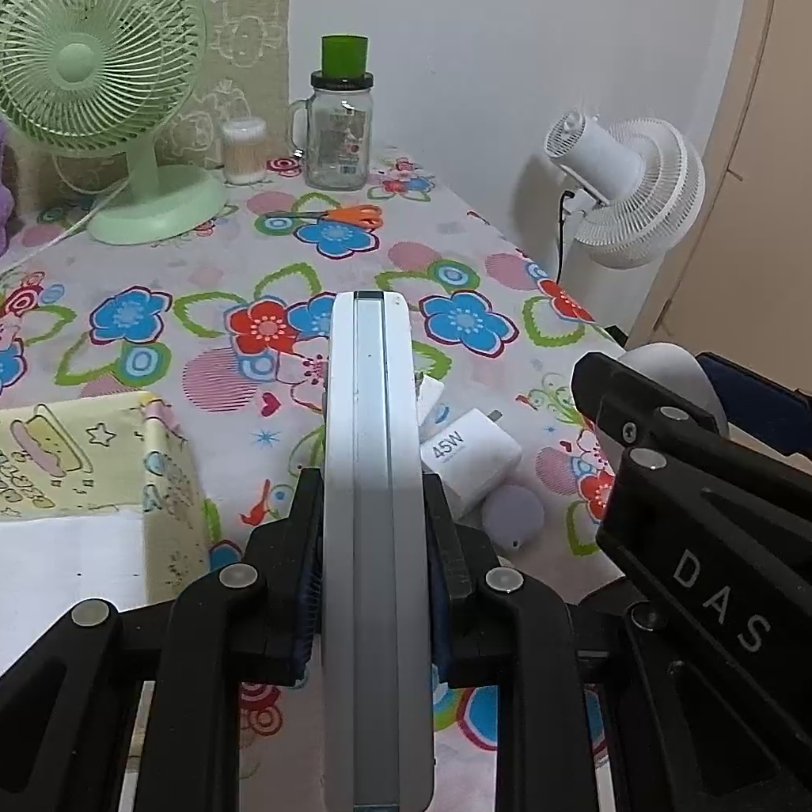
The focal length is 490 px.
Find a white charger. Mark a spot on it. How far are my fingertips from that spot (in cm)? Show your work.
Where the fingertips would meet: pixel (363, 485), depth ≈ 13.1 cm
White charger: pixel (471, 455), depth ≈ 27.6 cm
Forward = object depth - fingertip depth = 27.6 - 13.1 = 14.5 cm
Right of the fingertips ≈ 6.3 cm
Down from the fingertips ≈ 2.2 cm
Distance = √(forward² + right² + down²) = √(14.5² + 6.3² + 2.2²) = 16.0 cm
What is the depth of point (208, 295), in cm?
41.1
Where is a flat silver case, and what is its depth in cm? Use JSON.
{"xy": [376, 518], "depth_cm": 9.1}
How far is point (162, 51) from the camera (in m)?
0.316
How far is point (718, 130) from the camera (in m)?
0.881
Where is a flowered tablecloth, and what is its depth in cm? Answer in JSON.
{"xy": [202, 249], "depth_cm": 46.3}
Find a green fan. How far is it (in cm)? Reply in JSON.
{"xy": [99, 75], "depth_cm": 30.7}
